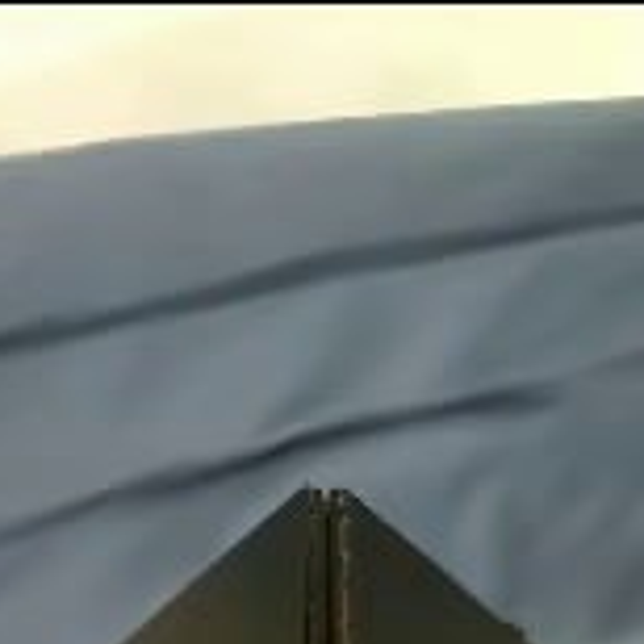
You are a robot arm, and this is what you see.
what is distance of the spot at pixel (391, 48) to the camera -> 11.9 inches
Estimate depth: the spot at pixel (470, 69). -> 12.6 inches
Less than 7 inches between the lens and the spot at pixel (69, 135)? Yes or no? -> No
Depth of the spot at pixel (332, 48) from the viewer? -> 11.5 inches
